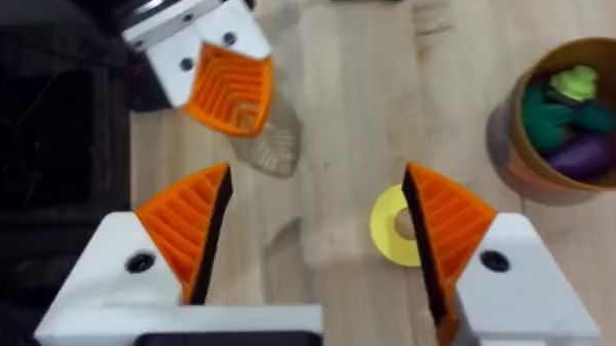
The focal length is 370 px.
(1) How far does the point at (483, 81) sit from the point at (608, 92)? Measure in cm. Digits only.
Solution: 11.9
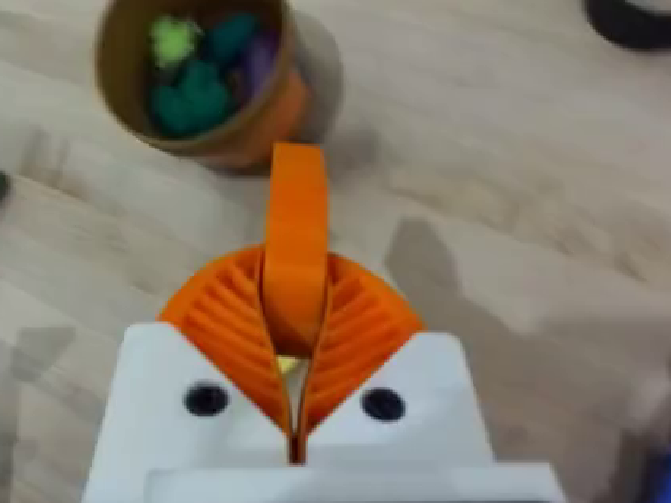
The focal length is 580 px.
(2) How far does the point at (451, 207) sit from the point at (584, 373)? Measure in cm. Digits only.
Solution: 14.2
